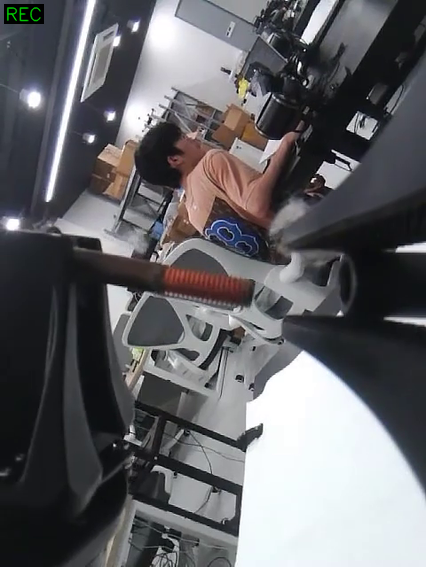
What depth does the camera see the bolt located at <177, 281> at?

13 centimetres

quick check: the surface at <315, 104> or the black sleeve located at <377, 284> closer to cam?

the black sleeve located at <377, 284>

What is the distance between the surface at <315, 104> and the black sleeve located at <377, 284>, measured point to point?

134 centimetres

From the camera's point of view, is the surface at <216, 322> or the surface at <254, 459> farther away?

the surface at <216, 322>

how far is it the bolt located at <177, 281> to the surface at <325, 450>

51 centimetres

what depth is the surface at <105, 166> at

724 centimetres

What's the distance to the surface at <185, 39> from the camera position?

644 centimetres

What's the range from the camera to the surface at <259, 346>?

330 centimetres

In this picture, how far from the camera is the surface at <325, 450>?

56 centimetres

